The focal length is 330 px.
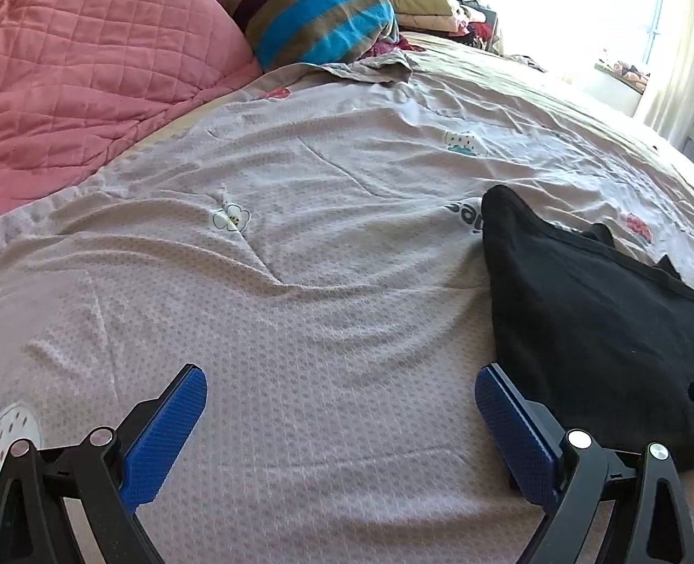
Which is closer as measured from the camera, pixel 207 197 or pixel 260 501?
pixel 260 501

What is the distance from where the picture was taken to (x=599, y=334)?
0.171 metres

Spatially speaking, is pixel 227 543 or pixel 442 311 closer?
pixel 227 543

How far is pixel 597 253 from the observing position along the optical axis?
0.791ft

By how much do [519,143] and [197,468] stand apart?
1.726 ft

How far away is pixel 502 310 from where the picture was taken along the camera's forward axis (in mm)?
184

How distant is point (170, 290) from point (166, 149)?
19.4 cm

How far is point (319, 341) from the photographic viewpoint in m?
0.179

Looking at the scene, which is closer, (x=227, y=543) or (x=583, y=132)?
(x=227, y=543)

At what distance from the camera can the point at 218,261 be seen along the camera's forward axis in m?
0.209

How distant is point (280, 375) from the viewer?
16.1 centimetres

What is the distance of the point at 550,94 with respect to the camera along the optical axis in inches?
32.88

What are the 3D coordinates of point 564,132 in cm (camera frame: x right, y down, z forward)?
(42.5, -28.9, 49.9)

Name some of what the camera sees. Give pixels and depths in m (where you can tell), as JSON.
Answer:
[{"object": "black garment", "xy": [604, 328], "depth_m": 0.175}, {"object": "pink quilted pillow", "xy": [53, 74]}, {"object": "striped pillow", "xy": [318, 15], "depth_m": 0.484}, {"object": "pale bedspread", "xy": [285, 269], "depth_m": 0.212}]

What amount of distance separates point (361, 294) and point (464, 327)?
2.67 inches

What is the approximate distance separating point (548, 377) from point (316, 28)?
640mm

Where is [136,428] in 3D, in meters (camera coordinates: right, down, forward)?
(-0.055, 0.039, 0.068)

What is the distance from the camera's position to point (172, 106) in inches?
15.20
